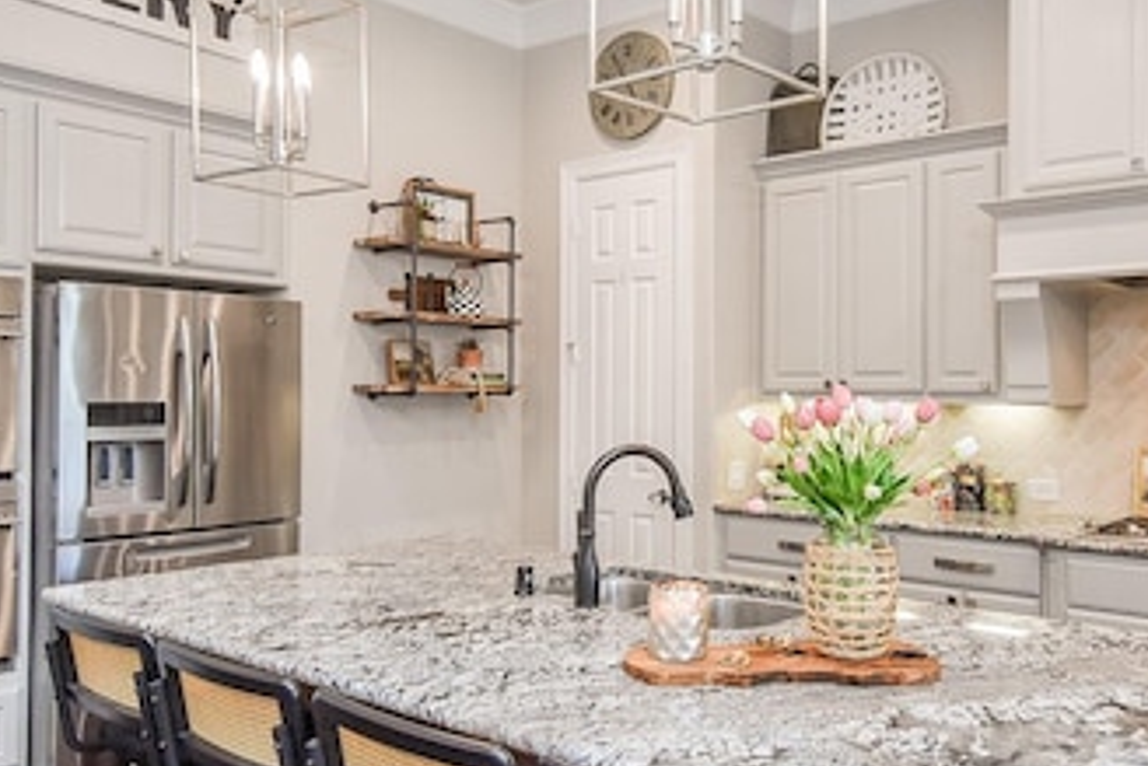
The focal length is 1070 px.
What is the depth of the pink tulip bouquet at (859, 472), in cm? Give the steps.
Opposite edges: (756, 446), (979, 446)
Real size ≈ 36.3 cm
Apparent size = 979 - 756 = 223 px
Distance = focal length × real size / apparent size = 1070 × 36.3 / 223 = 174.2 cm
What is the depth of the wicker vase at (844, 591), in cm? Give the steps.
Opposite edges: (850, 541), (850, 661)
Real size ≈ 19.5 cm
Apparent size = 661 - 541 = 120 px
Distance = focal length × real size / apparent size = 1070 × 19.5 / 120 = 173.9 cm
